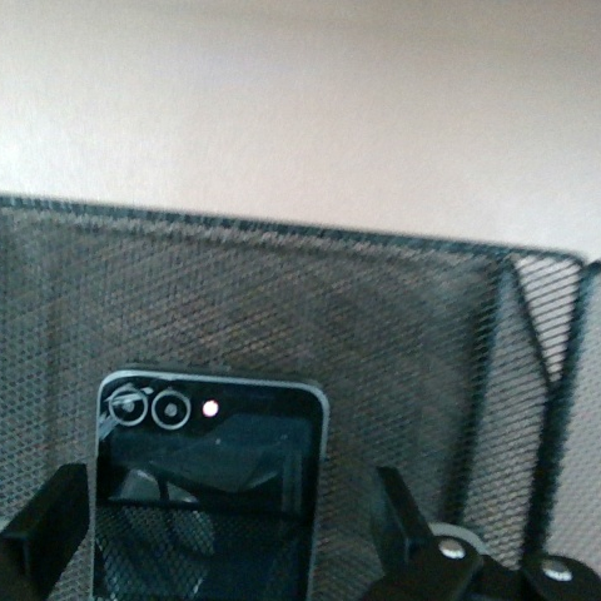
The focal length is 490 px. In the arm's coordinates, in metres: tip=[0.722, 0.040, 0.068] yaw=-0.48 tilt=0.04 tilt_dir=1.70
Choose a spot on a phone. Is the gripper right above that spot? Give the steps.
Phone: at (210, 457)
Going straight down, the gripper lands at: (234, 478)
Gap right in the picture ≈ -0.007 m
Gap up in the picture ≈ 0.013 m
Picture right, in the arm's axes = (cos(yaw), sin(yaw)) = (cos(-0.48), sin(-0.48)) = (0.887, -0.462)
Picture up, in the arm's axes = (-sin(yaw), cos(yaw)) = (0.462, 0.887)
Move = gap right × picture right + gap up × picture up = -0.007 × (0.887, -0.462) + 0.013 × (0.462, 0.887) = (0.000, 0.015) m
New position = tip + move = (0.722, 0.040) + (0.000, 0.015) = (0.722, 0.055) m
Length of the move = √(0.000² + 0.015²) = 0.015 m
Lined up (within 0.02 m)? 0.015 < 0.02, so yes
